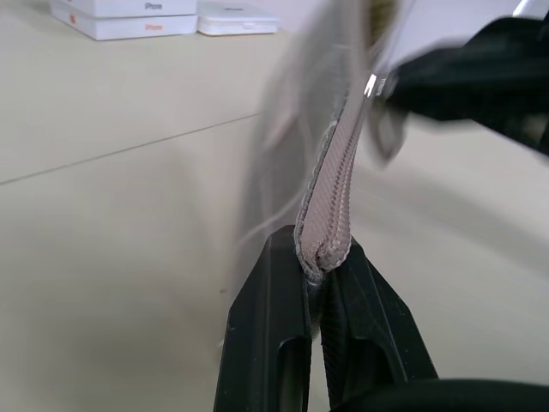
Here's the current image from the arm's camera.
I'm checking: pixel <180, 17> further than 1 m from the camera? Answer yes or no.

No

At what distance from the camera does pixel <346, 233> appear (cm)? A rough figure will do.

~7 cm

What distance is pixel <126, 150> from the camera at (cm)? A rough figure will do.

~27 cm

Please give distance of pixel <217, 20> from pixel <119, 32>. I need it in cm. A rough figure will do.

~18 cm

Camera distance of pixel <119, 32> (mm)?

~437 mm

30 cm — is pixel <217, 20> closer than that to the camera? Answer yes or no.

No

